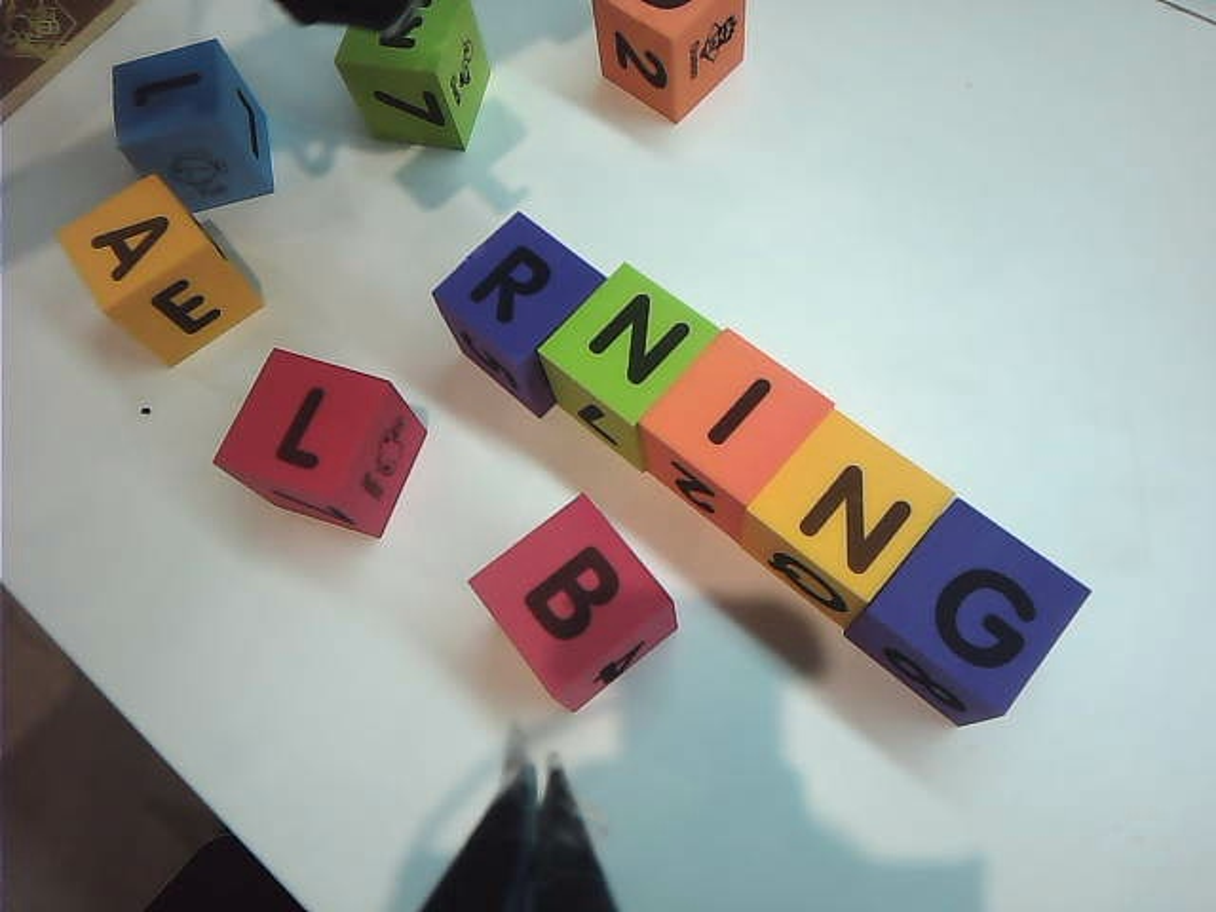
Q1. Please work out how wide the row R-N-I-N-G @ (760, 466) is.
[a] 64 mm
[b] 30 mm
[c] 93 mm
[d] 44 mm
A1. [a] 64 mm

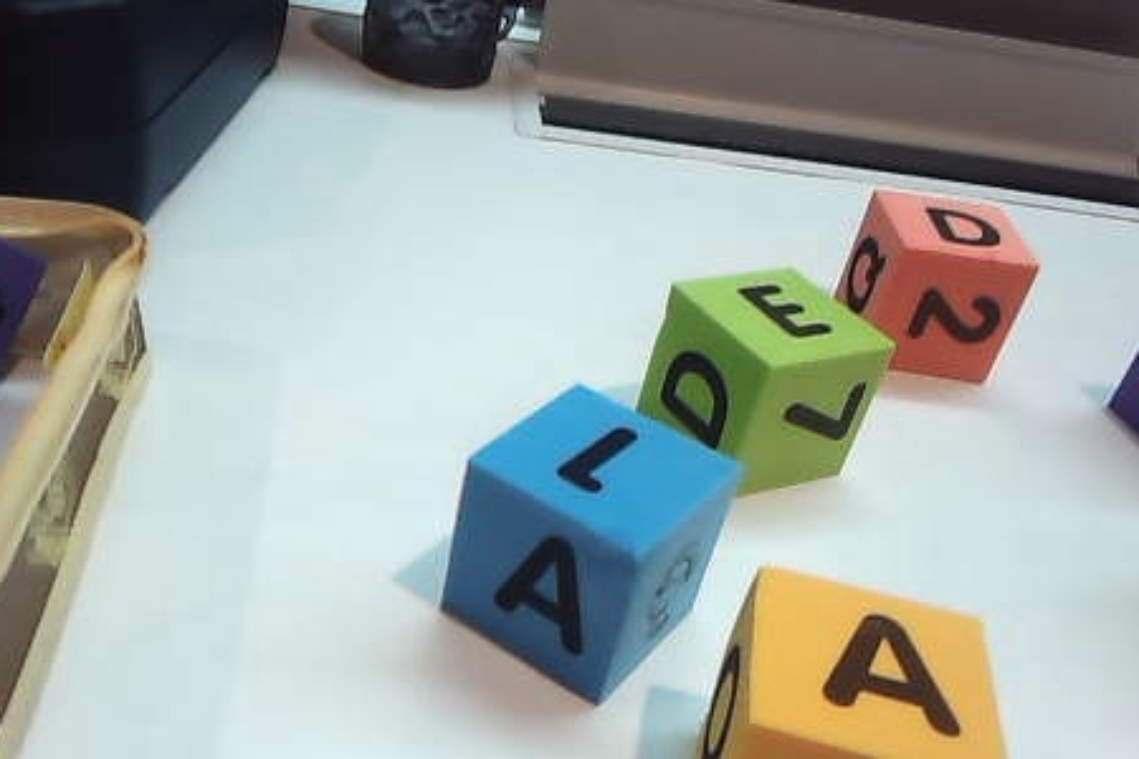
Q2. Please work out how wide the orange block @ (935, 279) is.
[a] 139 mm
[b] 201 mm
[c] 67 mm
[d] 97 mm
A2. [c] 67 mm

